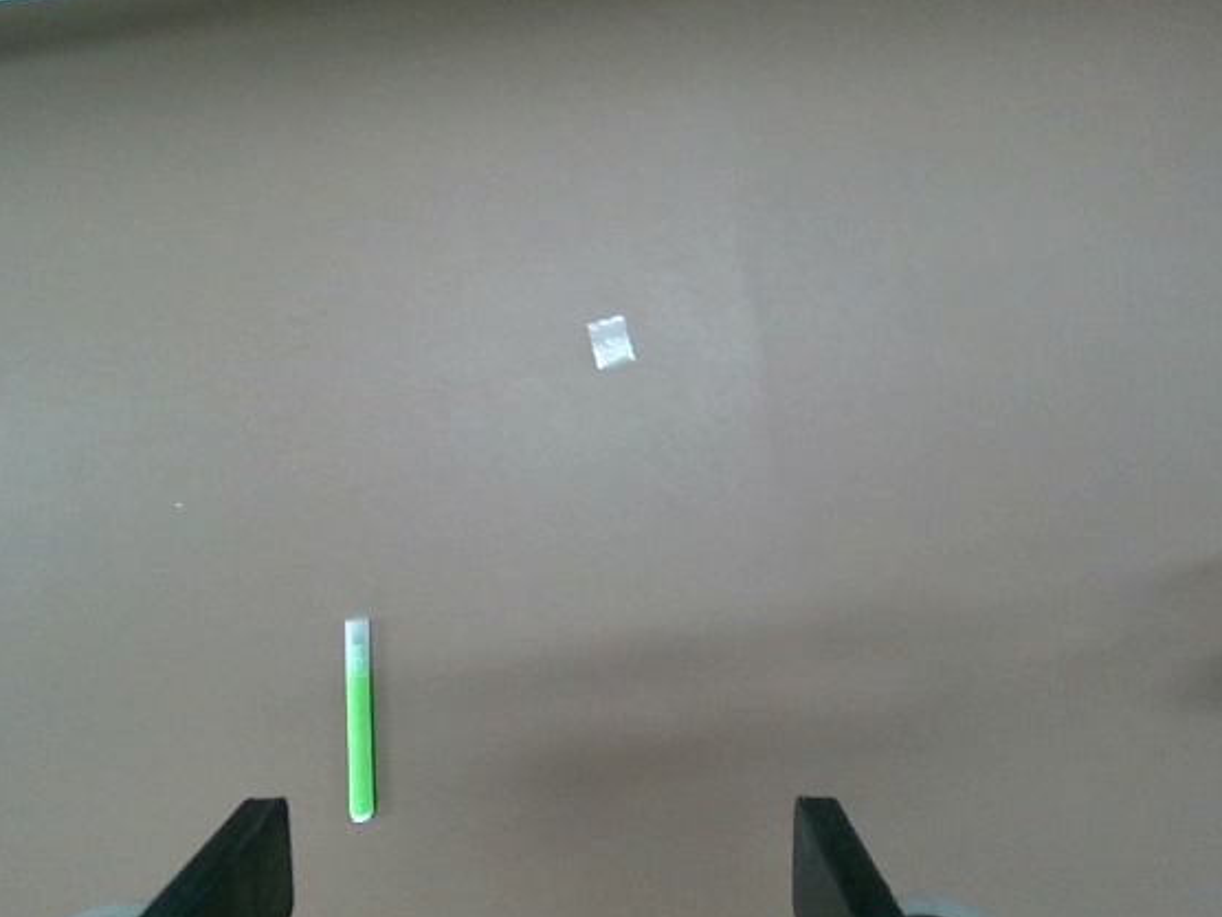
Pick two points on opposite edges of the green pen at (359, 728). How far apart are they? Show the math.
Real span ≈ 13.2 cm
Edges: (357, 618), (362, 821)
Apparent span = √((362 - 357)² + (821 - 618)²) = 203 px
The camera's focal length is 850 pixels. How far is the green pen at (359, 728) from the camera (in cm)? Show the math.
Depth = focal length × real span / apparent span = 850 × 13.2 / 203 = 55.3 cm
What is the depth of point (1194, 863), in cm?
53.2
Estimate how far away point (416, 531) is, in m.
0.552
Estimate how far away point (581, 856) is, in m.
0.551
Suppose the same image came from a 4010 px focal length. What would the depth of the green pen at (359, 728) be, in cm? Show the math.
Depth = focal length × real span / apparent span = 4010 × 13.2 / 203 = 260.7 cm
